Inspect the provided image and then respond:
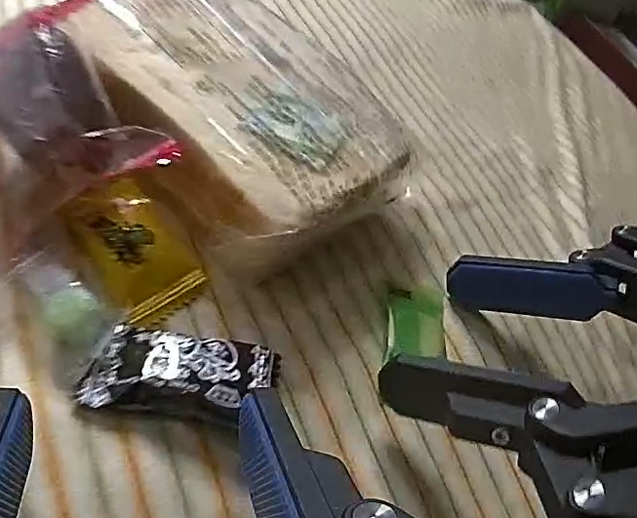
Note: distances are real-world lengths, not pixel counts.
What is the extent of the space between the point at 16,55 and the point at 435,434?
0.551 feet

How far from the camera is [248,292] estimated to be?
0.183m

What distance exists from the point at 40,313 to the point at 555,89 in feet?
1.195

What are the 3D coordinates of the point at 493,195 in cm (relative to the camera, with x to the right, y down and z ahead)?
(8.1, -2.8, 26.6)

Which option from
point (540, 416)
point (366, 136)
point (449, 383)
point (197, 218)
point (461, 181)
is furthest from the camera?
point (461, 181)

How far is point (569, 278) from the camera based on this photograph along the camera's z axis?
18.7cm

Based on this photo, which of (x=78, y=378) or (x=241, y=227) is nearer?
(x=78, y=378)

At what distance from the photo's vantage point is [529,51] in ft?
1.337

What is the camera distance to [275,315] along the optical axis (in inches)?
7.16

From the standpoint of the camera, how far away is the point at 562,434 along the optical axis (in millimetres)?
125

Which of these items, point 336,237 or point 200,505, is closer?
point 200,505

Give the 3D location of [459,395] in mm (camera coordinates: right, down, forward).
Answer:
(38, 34, 150)

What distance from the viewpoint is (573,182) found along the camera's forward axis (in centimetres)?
30.8

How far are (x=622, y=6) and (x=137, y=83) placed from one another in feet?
3.429

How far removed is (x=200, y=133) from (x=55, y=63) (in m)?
0.047

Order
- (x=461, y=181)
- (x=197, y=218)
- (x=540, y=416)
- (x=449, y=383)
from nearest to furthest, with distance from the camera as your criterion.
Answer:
(x=540, y=416)
(x=449, y=383)
(x=197, y=218)
(x=461, y=181)

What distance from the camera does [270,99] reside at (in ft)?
0.622

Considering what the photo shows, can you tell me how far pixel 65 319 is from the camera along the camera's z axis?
0.143 m

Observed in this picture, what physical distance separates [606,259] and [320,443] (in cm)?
11.2

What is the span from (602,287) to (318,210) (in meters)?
0.098

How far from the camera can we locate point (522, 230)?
0.855 feet

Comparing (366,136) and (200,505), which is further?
(366,136)

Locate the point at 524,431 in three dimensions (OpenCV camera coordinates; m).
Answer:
(0.052, 0.040, 0.135)
